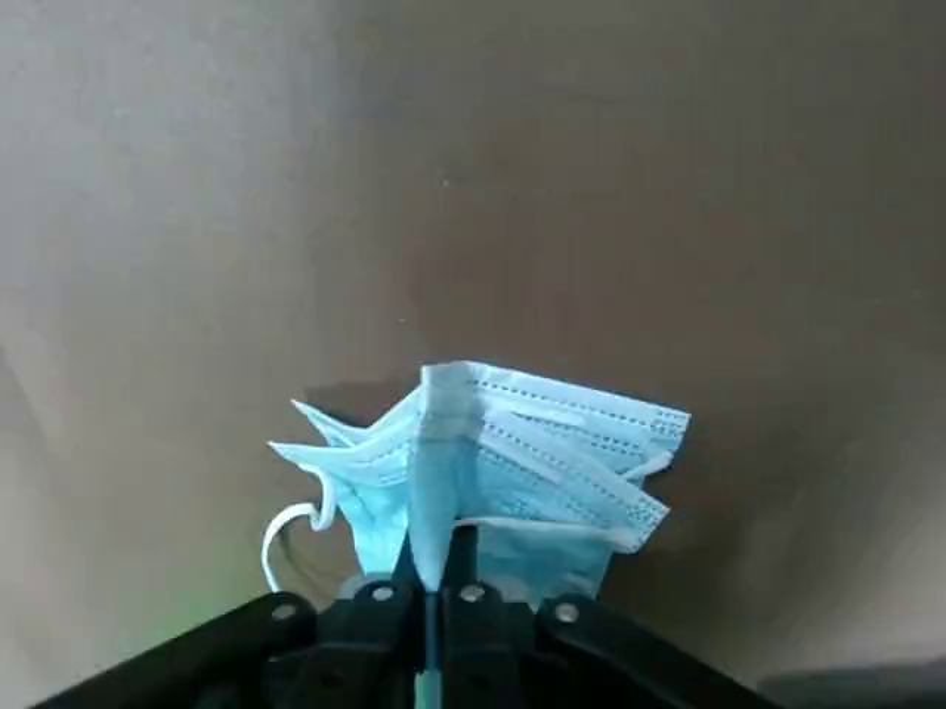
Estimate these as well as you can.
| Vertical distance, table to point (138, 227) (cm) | 0.0 |
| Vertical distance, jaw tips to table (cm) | 2.3 |
